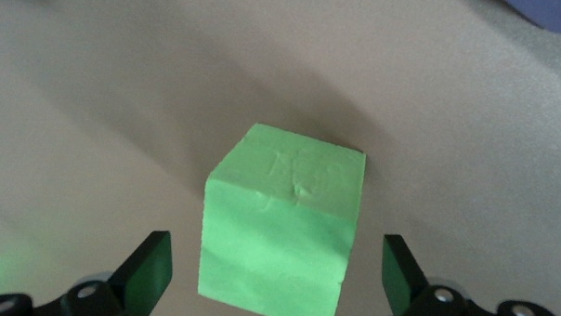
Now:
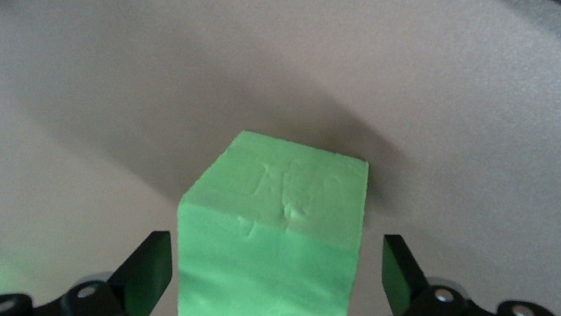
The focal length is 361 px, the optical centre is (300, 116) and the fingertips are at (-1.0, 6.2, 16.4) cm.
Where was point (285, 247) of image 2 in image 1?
[295, 218]
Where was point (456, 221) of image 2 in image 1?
[440, 208]
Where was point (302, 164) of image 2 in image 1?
[308, 152]
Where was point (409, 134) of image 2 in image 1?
[401, 130]
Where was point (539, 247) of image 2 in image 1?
[510, 232]
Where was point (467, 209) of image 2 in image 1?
[450, 198]
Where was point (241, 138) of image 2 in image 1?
[255, 129]
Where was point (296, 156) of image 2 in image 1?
[303, 146]
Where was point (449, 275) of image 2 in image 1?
[440, 266]
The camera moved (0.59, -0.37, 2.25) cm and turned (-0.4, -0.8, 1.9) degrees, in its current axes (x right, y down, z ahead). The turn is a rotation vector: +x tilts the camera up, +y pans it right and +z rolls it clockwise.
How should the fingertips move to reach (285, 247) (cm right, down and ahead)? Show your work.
In image 1: (295, 218)
Lens distortion: small
Corrected for the turn = (295, 218) rotated by (0.4, 0.8, -1.9) degrees = (303, 215)
Shift in y = 215 − 247 = -32 px
Pixels from centre = 215 − 116 = 99 px
Depth = (focal length × move down − pixels from centre × move ahead) ÷ shift = (361 × (-0.37) − 99 × 2.25) ÷ (-32) = (-133.57 − 222.75) ÷ (-32) = -356.32 ÷ (-32) = 11.1 cm
Right of the camera = (x − centre x) × depth ÷ focal length = (285 − 300) × 11.1 ÷ 361 = -0.5 cm
Down from the camera = (y − centre y) × depth ÷ focal length = (247 − 116) × 11.1 ÷ 361 = 4.0 cm
Offset = (right, down, depth) − fingertips = (-0.5, 4.0, 11.1) − (-1.0, 6.2, 16.4) = (0.5, -2.2, -5.3) cm
Between the fingers? no
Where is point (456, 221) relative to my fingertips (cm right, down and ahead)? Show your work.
In image 1: (440, 208)
Lens distortion: small
Corrected for the turn = (440, 208) rotated by (0.4, 0.8, -1.9) degrees = (449, 201)
Shift in y = 201 − 221 = -20 px
Pixels from centre = 201 − 116 = 85 px
Depth = (focal length × move down − pixels from centre × move ahead) ÷ shift = (361 × (-0.37) − 85 × 2.25) ÷ (-20) = (-133.57 − 191.25) ÷ (-20) = -324.82 ÷ (-20) = 16.2 cm
Right of the camera = (x − centre x) × depth ÷ focal length = (456 − 300) × 16.2 ÷ 361 = 7.0 cm
Down from the camera = (y − centre y) × depth ÷ focal length = (221 − 116) × 16.2 ÷ 361 = 4.7 cm
Offset = (right, down, depth) − fingertips = (7.0, 4.7, 16.2) − (-1.0, 6.2, 16.4) = (8.0, -1.5, -0.2) cm
Between the fingers? no
